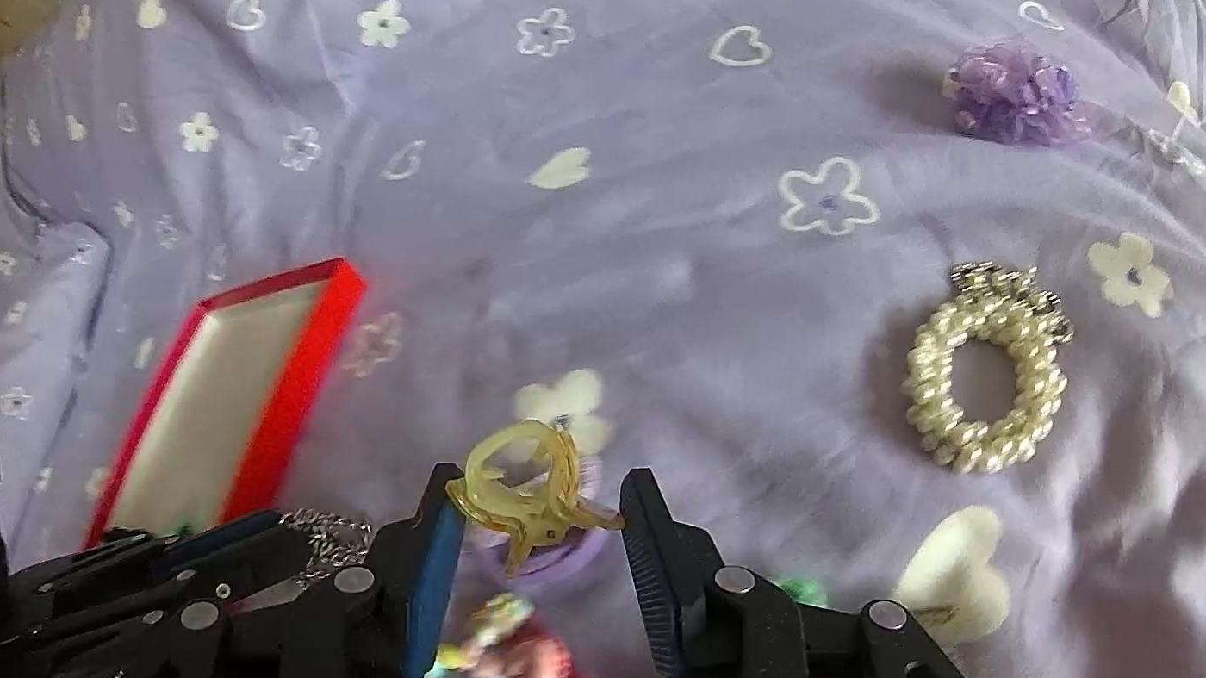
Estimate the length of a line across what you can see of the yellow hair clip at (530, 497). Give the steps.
Real size ≈ 2.5 cm
Edge pixels: (484, 526), (579, 467)
Apparent size = √((579 − 484)² + (526 − 467)²) = 112 px
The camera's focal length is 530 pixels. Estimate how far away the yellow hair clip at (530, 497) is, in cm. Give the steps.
Depth = focal length × real size ÷ apparent size = 530 × 2.5 ÷ 112 = 11.8 cm
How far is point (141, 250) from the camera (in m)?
0.535
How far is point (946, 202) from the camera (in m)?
0.164
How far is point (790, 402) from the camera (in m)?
0.155
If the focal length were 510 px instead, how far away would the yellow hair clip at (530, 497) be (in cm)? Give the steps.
Depth = focal length × real size ÷ apparent size = 510 × 2.5 ÷ 112 = 11.4 cm
